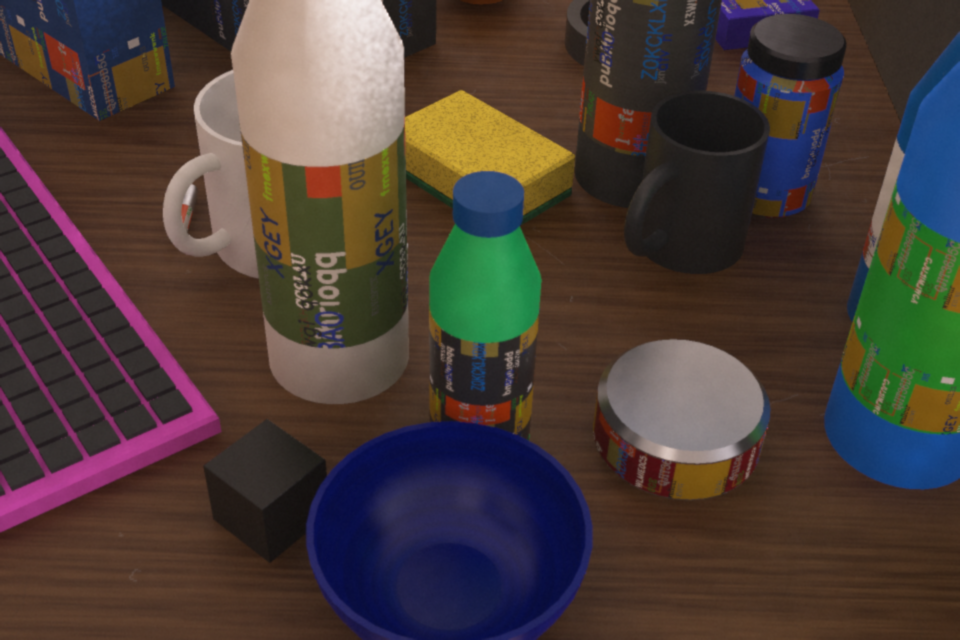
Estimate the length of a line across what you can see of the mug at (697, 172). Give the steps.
Actual size ≈ 10.7 cm
Edges: (676, 271), (716, 92)
Size in pixels = √((716 - 676)² + (271 - 92)²) = 183 px
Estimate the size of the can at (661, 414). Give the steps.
Actual size ≈ 8.2 cm
Edges: (596, 398), (763, 440)
Size in pixels = √((763 - 596)² + (440 - 398)²) = 172 px
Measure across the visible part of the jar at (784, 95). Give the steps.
Actual size ≈ 12.2 cm
Edges: (754, 215), (805, 15)
Size in pixels = √((805 - 754)² + (215 - 15)²) = 206 px
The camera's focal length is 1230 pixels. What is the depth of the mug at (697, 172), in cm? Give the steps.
Distance = focal length · actual size / size in pixels = 1230 · 10.7 / 183 = 71.9 cm
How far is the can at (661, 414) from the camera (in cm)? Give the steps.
Distance = focal length · actual size / size in pixels = 1230 · 8.2 / 172 = 58.6 cm
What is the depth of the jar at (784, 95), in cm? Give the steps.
Distance = focal length · actual size / size in pixels = 1230 · 12.2 / 206 = 72.8 cm
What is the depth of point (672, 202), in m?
0.700
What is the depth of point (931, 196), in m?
0.511
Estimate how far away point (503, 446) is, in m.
0.568
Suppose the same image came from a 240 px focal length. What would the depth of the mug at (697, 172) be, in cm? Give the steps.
Distance = focal length · actual size / size in pixels = 240 · 10.7 / 183 = 14.0 cm
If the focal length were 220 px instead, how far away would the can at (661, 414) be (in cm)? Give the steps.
Distance = focal length · actual size / size in pixels = 220 · 8.2 / 172 = 10.5 cm
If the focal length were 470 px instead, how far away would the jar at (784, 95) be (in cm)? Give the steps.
Distance = focal length · actual size / size in pixels = 470 · 12.2 / 206 = 27.8 cm
